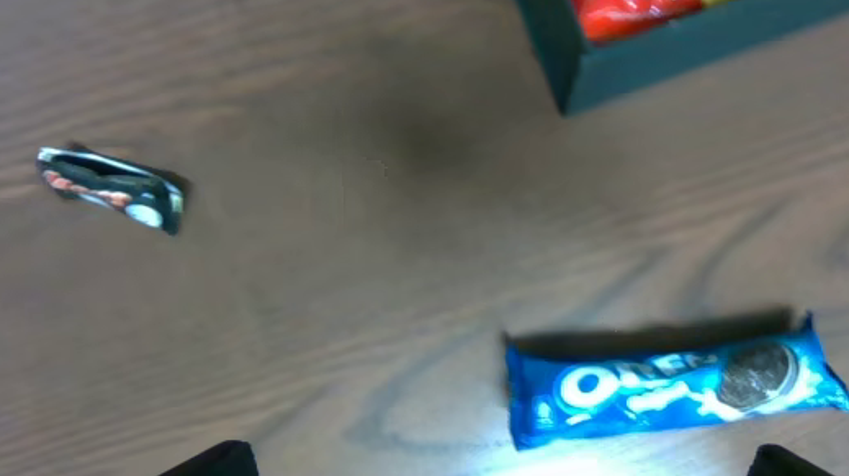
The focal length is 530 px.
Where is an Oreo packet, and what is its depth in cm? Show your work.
Position in the image: (766, 375)
Opposite edges: (510, 398), (828, 365)
Apparent size = √((828 - 510)² + (398 - 365)²) = 320 px
Physical size ≈ 16.7 cm
Distance from the camera = focal length × physical size / apparent size = 530 × 16.7 / 320 = 27.7 cm
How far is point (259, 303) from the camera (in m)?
0.32
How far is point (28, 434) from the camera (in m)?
0.32
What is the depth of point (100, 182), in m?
0.30
